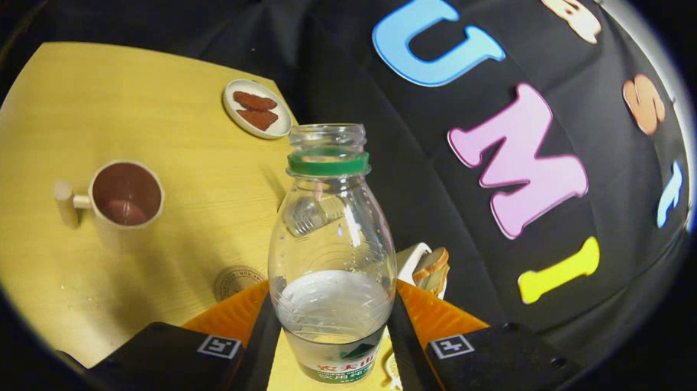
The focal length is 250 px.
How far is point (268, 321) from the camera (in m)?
0.096
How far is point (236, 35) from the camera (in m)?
0.823
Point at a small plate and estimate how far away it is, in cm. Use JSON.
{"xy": [278, 130], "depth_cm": 65.7}
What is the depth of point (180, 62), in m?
0.585
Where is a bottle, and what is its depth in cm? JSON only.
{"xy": [332, 248], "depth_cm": 9.8}
